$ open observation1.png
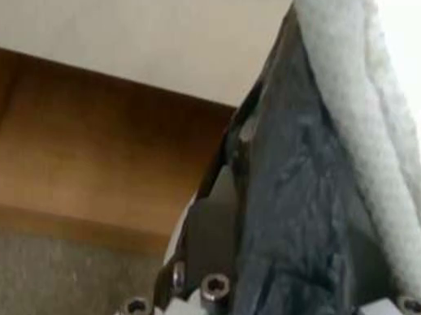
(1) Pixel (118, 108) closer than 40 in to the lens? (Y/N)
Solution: Y
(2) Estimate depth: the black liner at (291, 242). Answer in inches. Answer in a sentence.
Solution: The camera sees the black liner at (291, 242) at a depth of 3.2 in.
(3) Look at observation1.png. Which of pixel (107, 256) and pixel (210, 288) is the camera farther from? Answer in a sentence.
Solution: Between pixel (107, 256) and pixel (210, 288), the more distant from the lens is pixel (107, 256).
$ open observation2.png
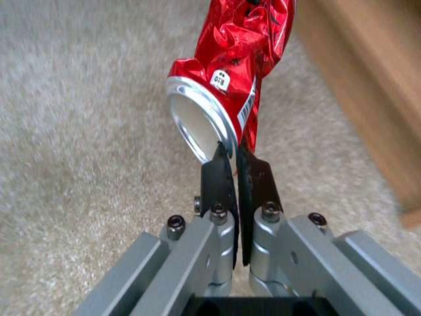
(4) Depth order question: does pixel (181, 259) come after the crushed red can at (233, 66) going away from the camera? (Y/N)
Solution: N
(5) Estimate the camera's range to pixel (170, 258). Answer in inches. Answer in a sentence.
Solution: Pixel (170, 258) sits 2.7 in from the camera.
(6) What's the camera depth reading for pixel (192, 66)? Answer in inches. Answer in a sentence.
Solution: From where the picture was taken, pixel (192, 66) is about 5.4 in away.
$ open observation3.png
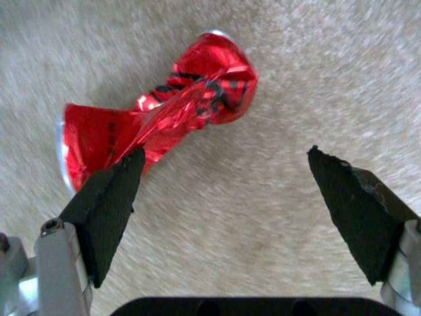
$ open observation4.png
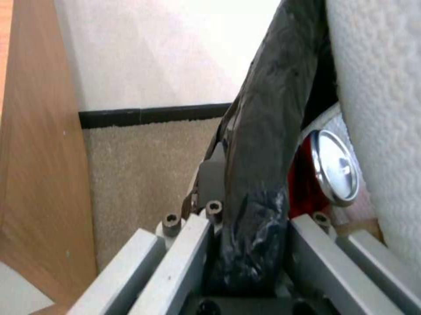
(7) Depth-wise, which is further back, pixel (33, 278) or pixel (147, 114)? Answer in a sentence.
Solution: Out of pixel (33, 278) and pixel (147, 114), the one further from the camera is pixel (147, 114).
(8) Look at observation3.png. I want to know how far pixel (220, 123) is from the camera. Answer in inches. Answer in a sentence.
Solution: From where the picture was taken, pixel (220, 123) is about 6.9 in away.
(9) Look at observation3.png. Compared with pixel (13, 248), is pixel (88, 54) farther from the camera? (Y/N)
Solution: Y
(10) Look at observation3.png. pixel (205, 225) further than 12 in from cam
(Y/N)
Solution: N
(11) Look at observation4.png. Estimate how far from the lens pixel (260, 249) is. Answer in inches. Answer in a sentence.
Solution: The distance between the lens and pixel (260, 249) is 3.0 in.
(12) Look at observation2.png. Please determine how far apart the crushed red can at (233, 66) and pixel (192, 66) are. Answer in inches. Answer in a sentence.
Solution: From the crushed red can at (233, 66) to pixel (192, 66) it is 1.1 in.
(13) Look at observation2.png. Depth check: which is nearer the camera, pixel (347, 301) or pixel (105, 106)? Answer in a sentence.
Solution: Of pixel (347, 301) and pixel (105, 106), the lower depth value goes to pixel (347, 301).
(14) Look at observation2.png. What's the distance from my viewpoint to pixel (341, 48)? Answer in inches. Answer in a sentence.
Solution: The distance from the camera to pixel (341, 48) is 10.9 in.
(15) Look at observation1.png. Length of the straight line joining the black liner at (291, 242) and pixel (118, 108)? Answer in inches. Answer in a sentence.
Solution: The segment joining the black liner at (291, 242) and pixel (118, 108) has a length of 23.2 in.
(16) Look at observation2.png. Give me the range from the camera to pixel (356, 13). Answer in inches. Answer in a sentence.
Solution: From the look of it, pixel (356, 13) is 10.3 in from the camera.
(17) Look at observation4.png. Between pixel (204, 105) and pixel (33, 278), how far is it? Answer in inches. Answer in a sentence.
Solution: A string stretched from pixel (33, 278) to pixel (204, 105) would measure 24.1 in.
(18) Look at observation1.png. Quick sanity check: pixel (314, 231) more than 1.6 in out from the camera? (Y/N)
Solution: Y
